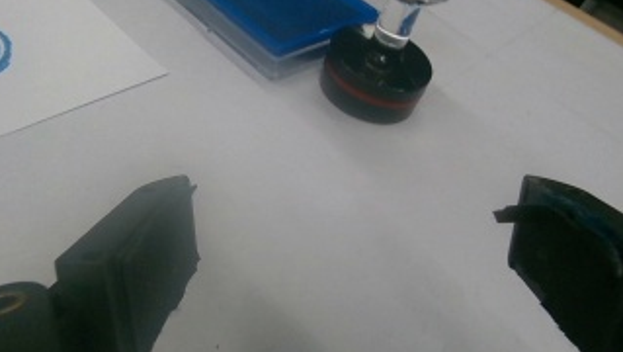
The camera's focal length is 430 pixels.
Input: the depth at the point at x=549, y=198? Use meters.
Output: about 0.084 m
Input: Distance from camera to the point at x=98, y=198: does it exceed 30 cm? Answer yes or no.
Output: no
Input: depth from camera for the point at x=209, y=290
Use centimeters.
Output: about 13.5 cm
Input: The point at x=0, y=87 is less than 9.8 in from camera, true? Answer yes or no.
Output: yes
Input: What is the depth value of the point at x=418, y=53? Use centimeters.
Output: about 21.3 cm
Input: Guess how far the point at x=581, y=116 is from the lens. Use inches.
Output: about 10.4 in
